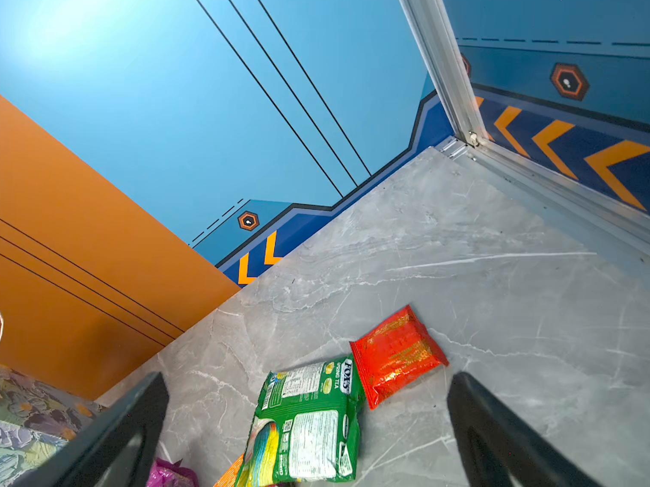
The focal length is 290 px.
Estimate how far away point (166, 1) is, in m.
0.422
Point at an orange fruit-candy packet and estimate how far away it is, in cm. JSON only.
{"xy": [397, 352], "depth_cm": 33.7}
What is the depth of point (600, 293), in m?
0.274
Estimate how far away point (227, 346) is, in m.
0.583
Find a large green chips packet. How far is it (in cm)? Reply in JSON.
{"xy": [303, 443], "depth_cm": 32.3}
